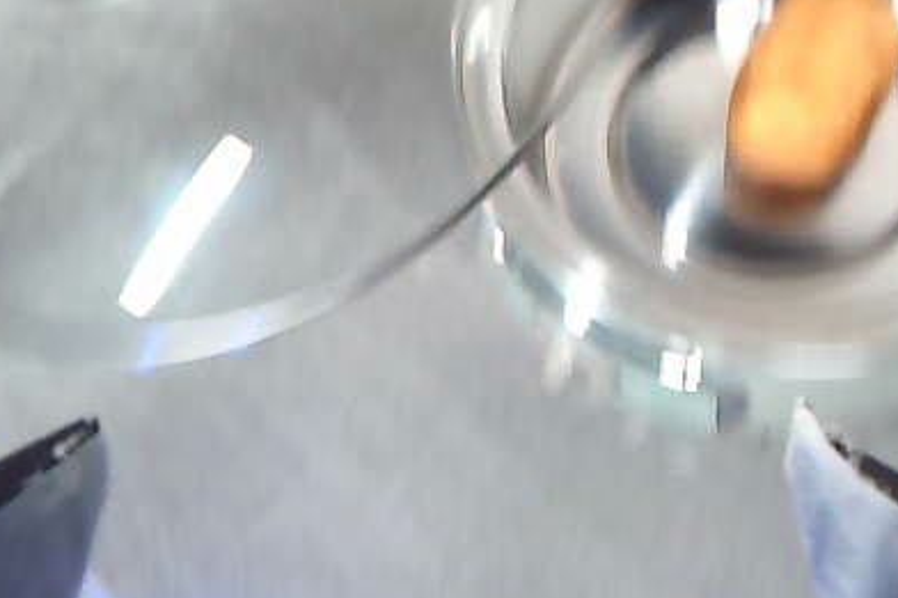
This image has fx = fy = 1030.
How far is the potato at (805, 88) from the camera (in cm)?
38.8
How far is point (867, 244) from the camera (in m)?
0.43
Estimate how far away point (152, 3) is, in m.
0.58
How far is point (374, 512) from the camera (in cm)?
46.5
